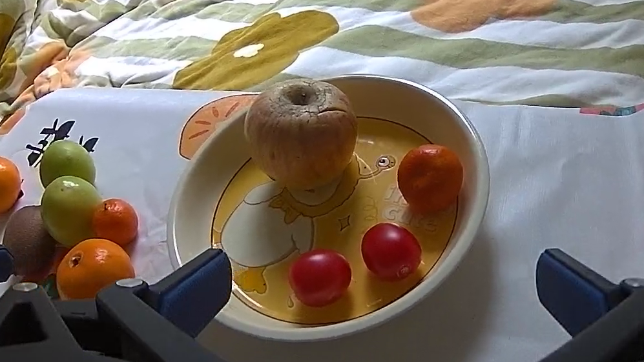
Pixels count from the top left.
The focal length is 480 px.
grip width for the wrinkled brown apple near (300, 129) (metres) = 0.07
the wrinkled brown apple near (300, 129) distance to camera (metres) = 0.27
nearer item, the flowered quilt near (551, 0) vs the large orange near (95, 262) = large orange
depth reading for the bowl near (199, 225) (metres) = 0.30
